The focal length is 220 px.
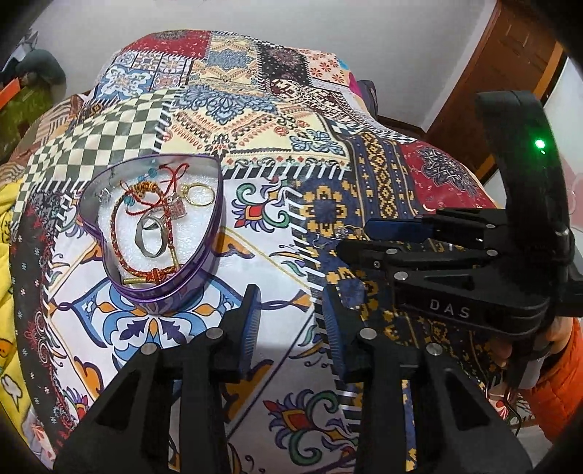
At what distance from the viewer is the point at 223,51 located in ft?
1.399

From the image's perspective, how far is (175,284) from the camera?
0.094 meters

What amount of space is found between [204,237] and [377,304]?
0.119 m

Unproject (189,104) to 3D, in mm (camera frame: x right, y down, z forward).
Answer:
(-99, -126, 172)

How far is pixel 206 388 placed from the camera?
0.052 m

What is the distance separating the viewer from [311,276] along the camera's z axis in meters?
0.145

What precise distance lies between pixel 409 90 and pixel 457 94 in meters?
0.486

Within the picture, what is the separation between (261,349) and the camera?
11.1 centimetres

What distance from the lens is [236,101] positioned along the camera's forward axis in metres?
0.196

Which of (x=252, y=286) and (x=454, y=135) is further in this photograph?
(x=454, y=135)

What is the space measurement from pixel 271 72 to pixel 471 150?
1.710 meters

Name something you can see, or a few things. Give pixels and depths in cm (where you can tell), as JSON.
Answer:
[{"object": "braided red bracelet", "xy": [120, 233]}, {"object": "wide silver ring", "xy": [154, 237]}, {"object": "tin", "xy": [189, 281], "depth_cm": 10.4}, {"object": "thin gold hoop", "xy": [199, 195]}, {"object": "orange sleeve", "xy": [558, 393]}]

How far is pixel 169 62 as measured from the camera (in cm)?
35.2

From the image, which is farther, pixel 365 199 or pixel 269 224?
pixel 365 199

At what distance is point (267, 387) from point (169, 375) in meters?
0.057

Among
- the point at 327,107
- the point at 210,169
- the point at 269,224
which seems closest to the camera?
the point at 210,169

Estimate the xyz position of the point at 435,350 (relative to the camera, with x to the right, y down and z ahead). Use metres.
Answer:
(0.053, 0.042, 0.062)

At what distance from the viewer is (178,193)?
123mm
